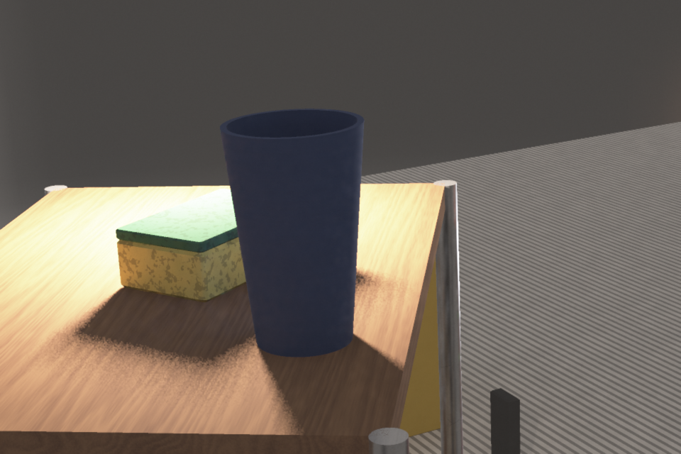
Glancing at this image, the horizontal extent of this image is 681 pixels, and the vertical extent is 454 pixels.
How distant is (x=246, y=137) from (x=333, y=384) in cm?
11.6

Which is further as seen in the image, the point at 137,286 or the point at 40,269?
the point at 40,269

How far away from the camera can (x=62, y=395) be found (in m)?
0.583

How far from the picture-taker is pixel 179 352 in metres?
0.627

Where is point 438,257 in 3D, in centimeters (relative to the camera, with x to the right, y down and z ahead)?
(6.9, 2.1, 92.0)

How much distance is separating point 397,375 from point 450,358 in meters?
0.356

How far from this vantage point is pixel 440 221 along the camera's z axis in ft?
2.802

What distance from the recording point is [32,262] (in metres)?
0.777

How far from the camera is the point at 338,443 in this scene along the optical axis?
1.743 ft

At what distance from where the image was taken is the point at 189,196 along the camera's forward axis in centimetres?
90.9

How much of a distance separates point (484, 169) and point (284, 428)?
5.681 metres

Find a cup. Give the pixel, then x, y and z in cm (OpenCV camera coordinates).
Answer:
(297,223), at (-1.9, -0.1, 58.8)

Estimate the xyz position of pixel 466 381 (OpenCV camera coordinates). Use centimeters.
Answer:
(36.2, 44.3, 377.3)

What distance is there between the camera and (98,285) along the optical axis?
730 mm

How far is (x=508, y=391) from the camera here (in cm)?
369.1

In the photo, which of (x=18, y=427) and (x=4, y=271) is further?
(x=4, y=271)

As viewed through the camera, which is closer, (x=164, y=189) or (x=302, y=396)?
(x=302, y=396)

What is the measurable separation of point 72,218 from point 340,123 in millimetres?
302
